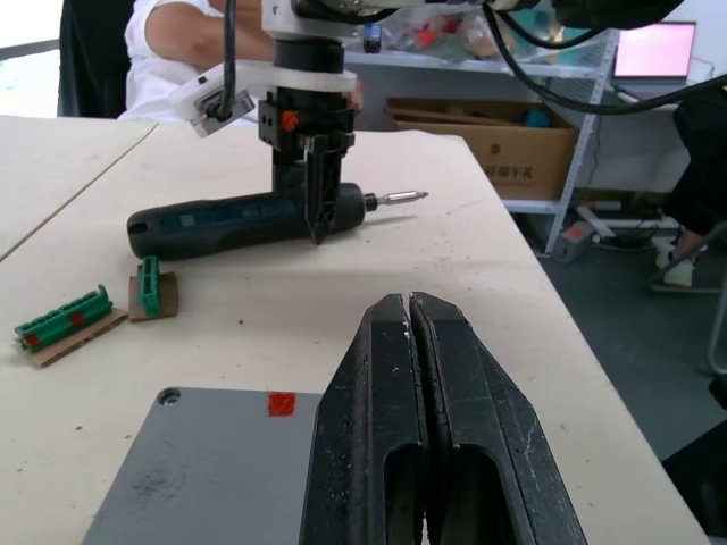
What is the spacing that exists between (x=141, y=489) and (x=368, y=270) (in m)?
0.216

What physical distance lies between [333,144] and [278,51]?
68 millimetres

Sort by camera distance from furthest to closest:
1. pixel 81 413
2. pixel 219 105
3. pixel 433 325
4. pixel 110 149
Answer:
pixel 110 149 > pixel 219 105 > pixel 81 413 > pixel 433 325

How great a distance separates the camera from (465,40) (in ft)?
4.641

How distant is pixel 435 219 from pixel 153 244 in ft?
0.759

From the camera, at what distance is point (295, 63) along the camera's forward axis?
28.6 cm

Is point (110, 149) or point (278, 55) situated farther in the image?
point (110, 149)

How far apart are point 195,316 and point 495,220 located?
269 millimetres

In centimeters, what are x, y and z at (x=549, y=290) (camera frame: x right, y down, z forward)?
(13.3, 1.4, 31.9)

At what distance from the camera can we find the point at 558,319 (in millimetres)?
292

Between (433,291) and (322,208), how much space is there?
0.099m

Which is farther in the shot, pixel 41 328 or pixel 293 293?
pixel 293 293

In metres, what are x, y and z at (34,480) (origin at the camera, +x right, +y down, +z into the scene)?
(-0.138, 0.088, 0.185)

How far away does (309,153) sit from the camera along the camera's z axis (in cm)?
29.9

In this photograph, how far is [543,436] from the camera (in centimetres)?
6.2

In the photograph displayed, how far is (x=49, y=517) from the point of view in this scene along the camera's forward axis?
17.4 centimetres

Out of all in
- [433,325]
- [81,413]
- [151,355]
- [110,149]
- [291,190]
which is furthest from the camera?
[110,149]

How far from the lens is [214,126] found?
0.299 meters

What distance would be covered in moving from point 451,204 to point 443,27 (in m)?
1.298

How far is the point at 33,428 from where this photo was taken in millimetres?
205

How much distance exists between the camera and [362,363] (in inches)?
2.79

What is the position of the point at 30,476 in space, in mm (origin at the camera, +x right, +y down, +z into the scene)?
(-141, 87, 187)

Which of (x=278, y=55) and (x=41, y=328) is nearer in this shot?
(x=41, y=328)
